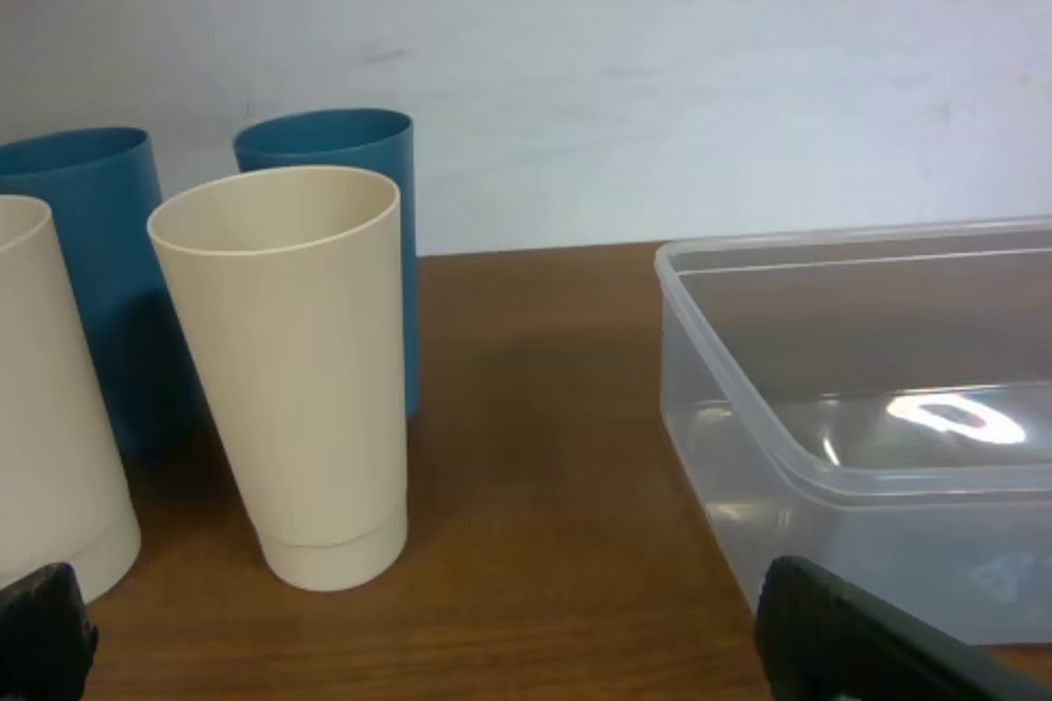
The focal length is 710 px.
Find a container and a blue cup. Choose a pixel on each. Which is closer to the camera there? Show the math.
Container: pixel (892, 358), depth ≈ 38.5 cm
Blue cup: pixel (85, 167), depth ≈ 32.4 cm
Compare the depths: 32.4 < 38.5
Closer: blue cup
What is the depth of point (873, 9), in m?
0.523
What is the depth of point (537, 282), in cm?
56.2
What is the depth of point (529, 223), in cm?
61.6
